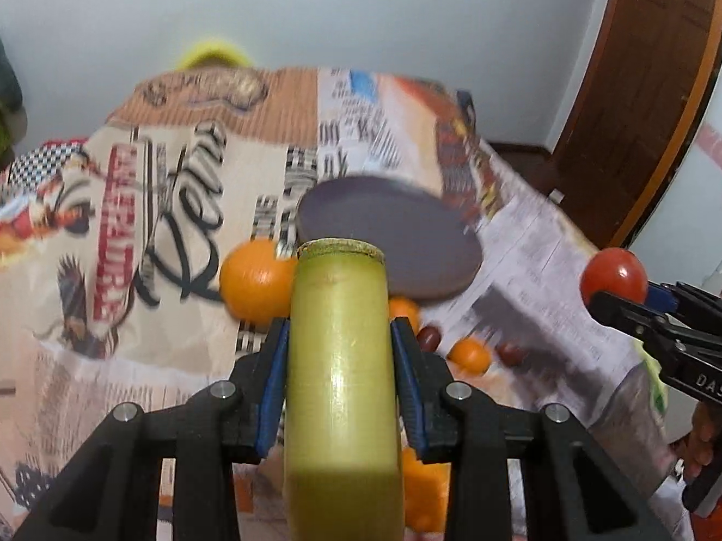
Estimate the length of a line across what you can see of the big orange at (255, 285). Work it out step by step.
True size ≈ 6.3 cm
Edges: (250, 323), (262, 239)
Size in pixels = √((262 - 250)² + (323 - 239)²) = 85 px
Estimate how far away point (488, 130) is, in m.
1.77
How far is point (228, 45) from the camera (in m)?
1.07
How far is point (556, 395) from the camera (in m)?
0.23
